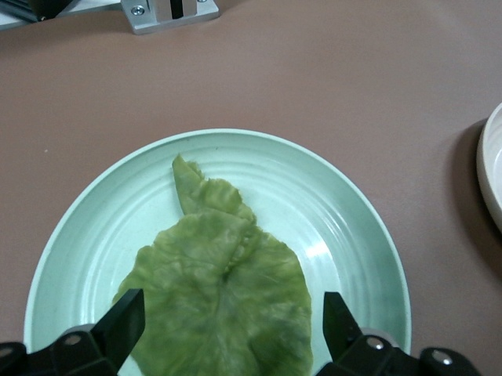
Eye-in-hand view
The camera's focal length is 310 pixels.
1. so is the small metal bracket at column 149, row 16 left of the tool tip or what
Yes.
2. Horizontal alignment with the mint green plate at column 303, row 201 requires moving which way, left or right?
Right.
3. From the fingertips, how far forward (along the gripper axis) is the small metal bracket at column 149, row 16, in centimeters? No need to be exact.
12 centimeters.
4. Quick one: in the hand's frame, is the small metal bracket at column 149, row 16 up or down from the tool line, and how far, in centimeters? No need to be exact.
Up: 21 centimeters.
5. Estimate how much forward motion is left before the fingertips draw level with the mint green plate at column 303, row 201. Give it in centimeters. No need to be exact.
4 centimeters.
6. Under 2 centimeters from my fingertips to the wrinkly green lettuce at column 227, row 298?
Yes.
